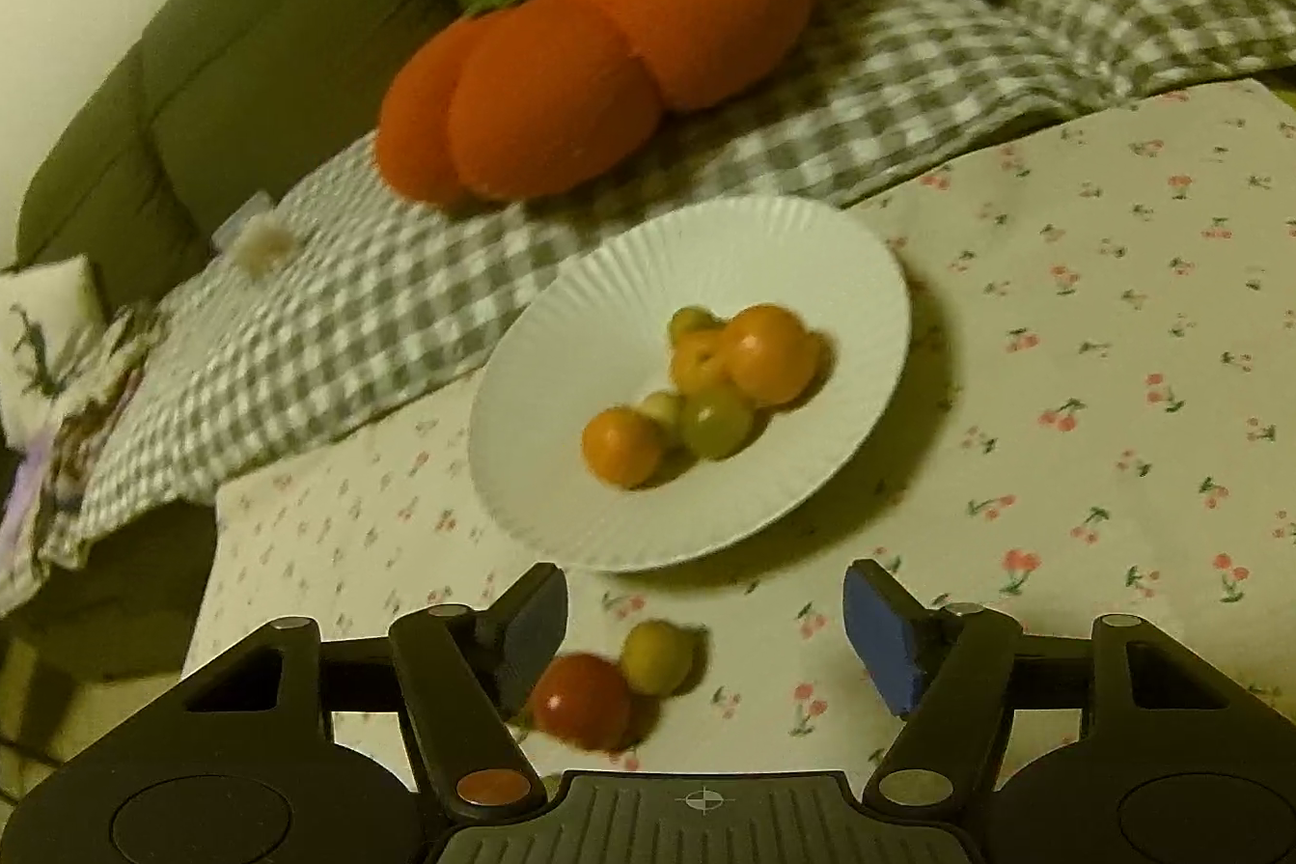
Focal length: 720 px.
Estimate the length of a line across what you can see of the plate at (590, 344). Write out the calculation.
Real size: about 20.8 cm
Edges: (479, 496), (900, 269)
Apparent size = sqrt((900 - 479)^2 + (496 - 269)^2) = 478 px
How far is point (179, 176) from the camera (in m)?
0.898
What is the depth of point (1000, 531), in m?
0.243
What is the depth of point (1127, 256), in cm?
28.9
